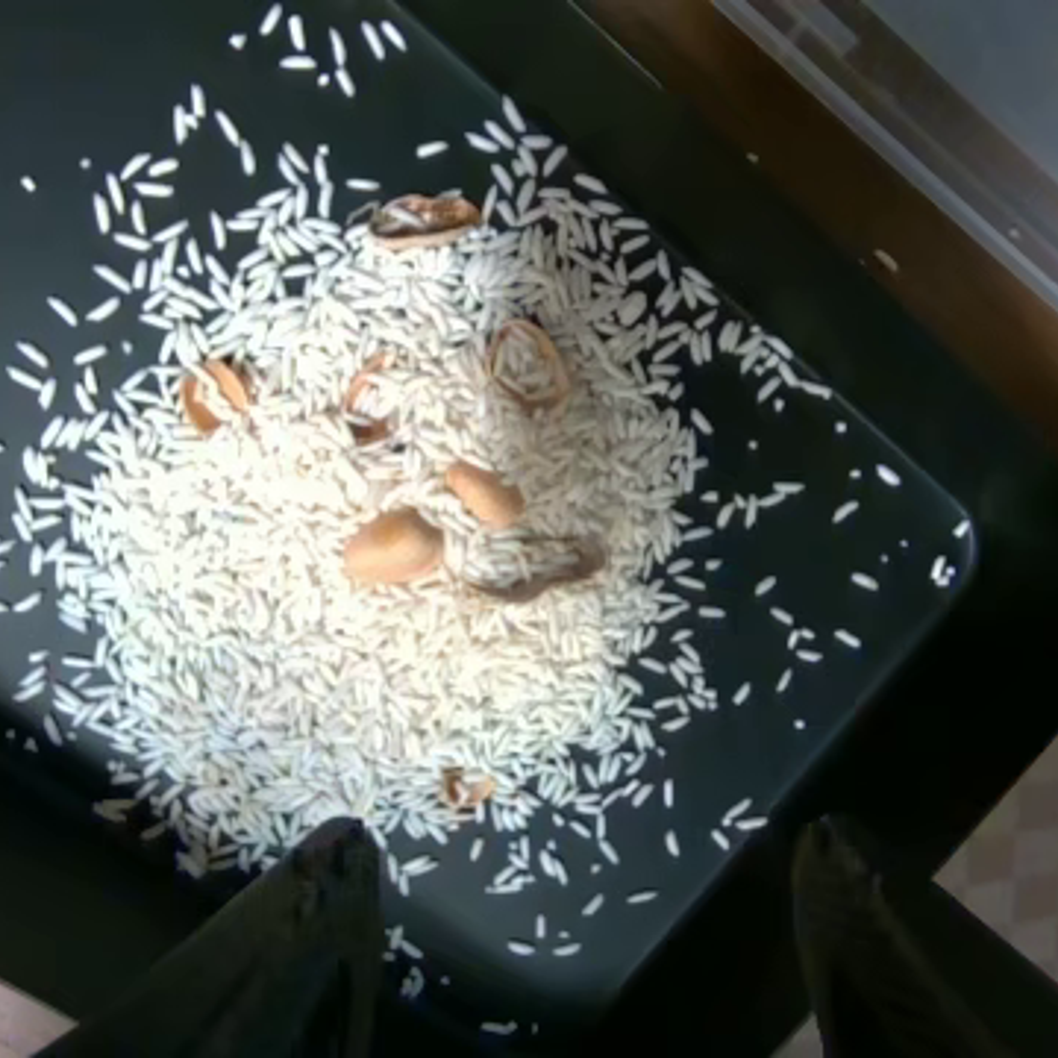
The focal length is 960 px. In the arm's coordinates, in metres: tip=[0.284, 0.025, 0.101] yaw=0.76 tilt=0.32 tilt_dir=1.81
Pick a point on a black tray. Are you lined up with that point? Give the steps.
Black tray: at (16, 89)
Where the gripper would land: (494, 603)
Error right in the image ≈ -0.084 m
Error up in the image ≈ 0.095 m
Image right, in the arm's axes = (cos(yaw), sin(yaw)) = (cos(0.76), sin(0.76)) = (0.725, 0.689)
Image up, in the arm's axes = (-sin(yaw), cos(yaw)) = (-0.689, 0.725)
Move = error right * image right + error up * image up = -0.084 * (0.725, 0.689) + 0.095 * (-0.689, 0.725) = (-0.126, 0.011) m
Goal = tip + move = (0.284, 0.025) + (-0.126, 0.011) = (0.158, 0.036) m
Length of the move = sqrt((-0.126)^2 + 0.011^2) = 0.126 m
Lined up (within 0.02 m)? 0.126 >= 0.02, so no
